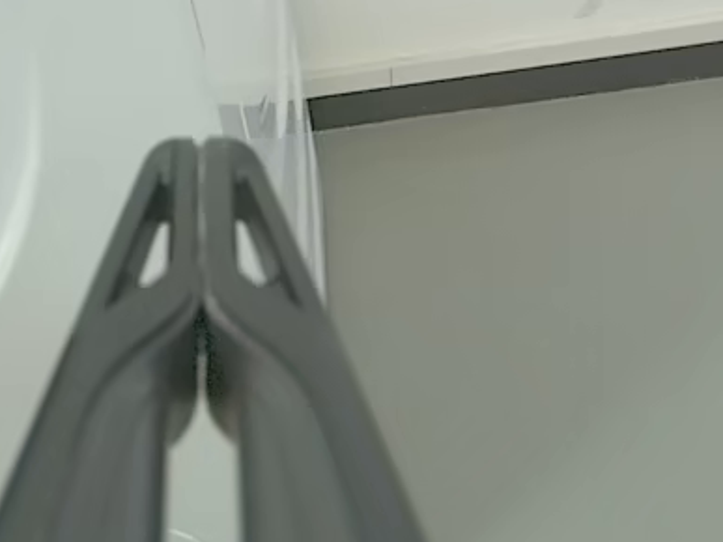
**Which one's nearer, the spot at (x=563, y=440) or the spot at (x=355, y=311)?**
The spot at (x=563, y=440)

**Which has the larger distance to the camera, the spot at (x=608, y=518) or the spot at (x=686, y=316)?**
The spot at (x=686, y=316)

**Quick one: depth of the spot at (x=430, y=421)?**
74.3 cm

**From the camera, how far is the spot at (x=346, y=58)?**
99.3 cm

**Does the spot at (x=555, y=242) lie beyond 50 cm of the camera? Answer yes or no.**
Yes

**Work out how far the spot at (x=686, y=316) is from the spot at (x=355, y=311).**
26.0 cm

